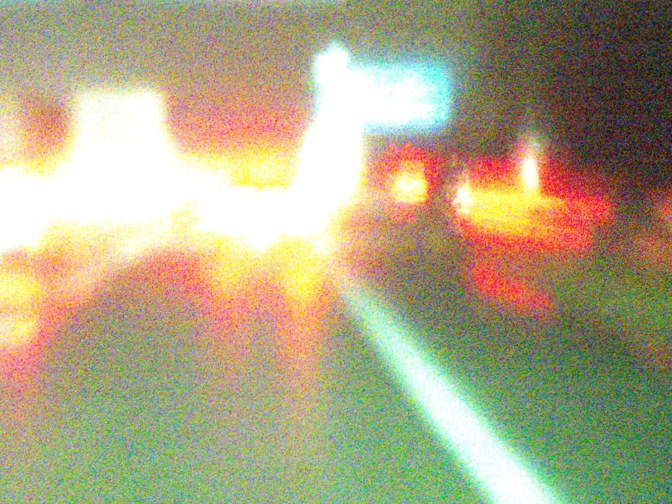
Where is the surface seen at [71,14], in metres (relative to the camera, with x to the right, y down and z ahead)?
(-5.58, -4.97, 45.80)

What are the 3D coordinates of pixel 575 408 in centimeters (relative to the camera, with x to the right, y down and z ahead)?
(156, 101, 1424)

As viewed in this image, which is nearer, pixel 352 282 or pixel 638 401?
pixel 638 401

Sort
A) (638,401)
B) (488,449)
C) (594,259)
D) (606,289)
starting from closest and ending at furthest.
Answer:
(488,449)
(638,401)
(606,289)
(594,259)

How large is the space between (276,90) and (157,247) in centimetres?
418

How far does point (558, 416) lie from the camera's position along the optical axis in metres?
13.8

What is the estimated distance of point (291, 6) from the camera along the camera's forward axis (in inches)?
1807

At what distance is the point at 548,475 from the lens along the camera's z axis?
36.3 feet

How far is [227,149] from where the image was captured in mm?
46186

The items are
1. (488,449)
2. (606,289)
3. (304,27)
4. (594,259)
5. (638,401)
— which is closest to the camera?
(488,449)

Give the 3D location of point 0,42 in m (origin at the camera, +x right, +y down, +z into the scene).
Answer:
(-7.09, -4.39, 45.84)

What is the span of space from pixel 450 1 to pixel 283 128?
14.5ft

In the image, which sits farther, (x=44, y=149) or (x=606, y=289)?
(x=44, y=149)

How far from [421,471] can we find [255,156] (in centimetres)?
3502

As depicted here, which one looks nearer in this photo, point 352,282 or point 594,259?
point 594,259

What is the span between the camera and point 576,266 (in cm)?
3024

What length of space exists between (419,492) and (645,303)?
47.8 ft

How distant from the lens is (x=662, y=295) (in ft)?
77.6

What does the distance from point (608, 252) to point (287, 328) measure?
56.8 ft

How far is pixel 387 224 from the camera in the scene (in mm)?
46307

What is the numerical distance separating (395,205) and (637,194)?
18.2 meters

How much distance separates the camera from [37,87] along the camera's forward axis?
4597 cm

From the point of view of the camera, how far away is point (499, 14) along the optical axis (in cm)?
4590
